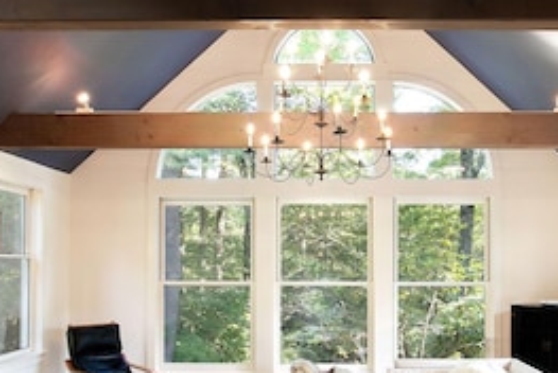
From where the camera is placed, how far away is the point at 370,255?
660 centimetres

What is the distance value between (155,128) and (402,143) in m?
1.95

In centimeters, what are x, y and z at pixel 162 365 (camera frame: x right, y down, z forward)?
(-121, 189, 666)

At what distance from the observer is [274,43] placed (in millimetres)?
6861

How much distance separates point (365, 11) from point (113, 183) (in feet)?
16.2

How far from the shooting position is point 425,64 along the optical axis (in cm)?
668

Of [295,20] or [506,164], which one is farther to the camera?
[506,164]

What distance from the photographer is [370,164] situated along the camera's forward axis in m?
6.63

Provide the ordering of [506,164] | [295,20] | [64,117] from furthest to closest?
[506,164]
[64,117]
[295,20]

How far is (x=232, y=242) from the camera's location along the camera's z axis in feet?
22.2

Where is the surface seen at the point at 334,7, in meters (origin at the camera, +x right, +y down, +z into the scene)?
(0.21, -0.63, 2.40)

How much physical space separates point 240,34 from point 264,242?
7.00ft

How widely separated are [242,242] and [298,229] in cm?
59

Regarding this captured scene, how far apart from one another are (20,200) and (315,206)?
112 inches

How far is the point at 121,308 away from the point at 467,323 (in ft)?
11.8

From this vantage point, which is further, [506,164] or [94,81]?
[506,164]

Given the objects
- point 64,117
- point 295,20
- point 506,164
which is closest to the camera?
point 295,20

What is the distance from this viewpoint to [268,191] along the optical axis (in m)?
6.71

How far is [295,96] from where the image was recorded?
22.5ft

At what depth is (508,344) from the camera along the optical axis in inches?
249

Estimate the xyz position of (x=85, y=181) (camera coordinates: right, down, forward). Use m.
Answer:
(-1.98, -0.02, 6.88)

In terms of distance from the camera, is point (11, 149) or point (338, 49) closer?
point (11, 149)

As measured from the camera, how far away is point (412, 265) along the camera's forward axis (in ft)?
21.6
